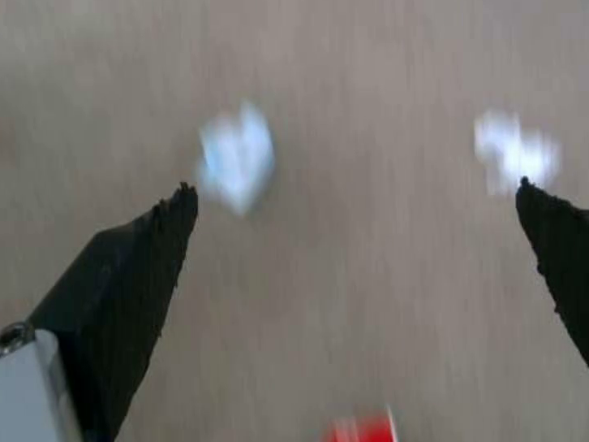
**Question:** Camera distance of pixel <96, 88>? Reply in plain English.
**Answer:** Looks like 721 mm.

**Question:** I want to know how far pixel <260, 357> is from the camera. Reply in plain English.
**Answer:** That's 441 mm.

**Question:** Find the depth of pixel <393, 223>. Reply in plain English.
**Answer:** It's 537 mm away.

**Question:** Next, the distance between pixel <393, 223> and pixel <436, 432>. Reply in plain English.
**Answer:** Close to 215 mm.

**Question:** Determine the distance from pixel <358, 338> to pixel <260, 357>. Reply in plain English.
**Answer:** approx 112 mm

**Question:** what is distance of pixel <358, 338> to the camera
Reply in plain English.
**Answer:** About 448 mm from the camera.

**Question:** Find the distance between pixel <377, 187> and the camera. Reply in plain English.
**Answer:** 576 mm.

